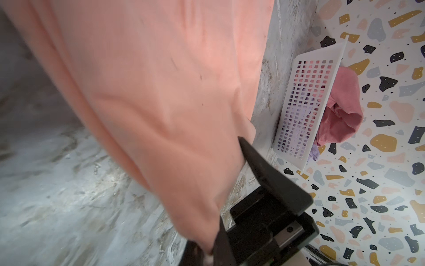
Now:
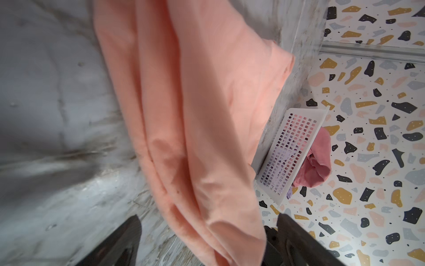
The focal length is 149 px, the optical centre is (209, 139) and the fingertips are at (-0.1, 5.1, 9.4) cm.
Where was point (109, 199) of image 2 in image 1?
[46, 212]
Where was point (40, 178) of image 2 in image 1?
out of view
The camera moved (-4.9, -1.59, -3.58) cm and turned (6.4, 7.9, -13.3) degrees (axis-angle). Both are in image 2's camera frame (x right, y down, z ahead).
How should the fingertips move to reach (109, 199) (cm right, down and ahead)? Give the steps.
In image 1: (46, 212)
Lens distortion: small
Corrected for the turn = (46, 212) rotated by (-6.4, -7.9, 13.3) degrees = (-39, 197)
Disparity in x = -39 - 109 = -148 px
Pixels from centre = -39 - 209 = -248 px
Depth = (focal length · move right - pixels from centre · move ahead) / disparity = (149 · (-4.9) - (-248) · (-3.58)) / (-148) = (-730.1 - 887.84) / (-148) = -1617.94 / (-148) = 10.9 cm
Right of the camera ≈ -7.3 cm
Down from the camera ≈ 4.1 cm
Offset = (right, down, depth) - fingertips = (-7.3, 4.1, 10.9) - (-0.1, 5.1, 9.4) = (-7.2, -1.0, 1.5) cm
Between the fingers? no
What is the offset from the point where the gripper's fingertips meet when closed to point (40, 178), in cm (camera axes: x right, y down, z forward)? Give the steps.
In image 1: out of view, so can't triangulate
Depth ≈ 7.5 cm
Right of the camera ≈ -8.5 cm
Down from the camera ≈ 1.8 cm
Offset = (right, down, depth) - fingertips = (-8.5, 1.8, 7.5) - (-0.1, 5.1, 9.4) = (-8.4, -3.3, -1.9) cm
Between the fingers? no
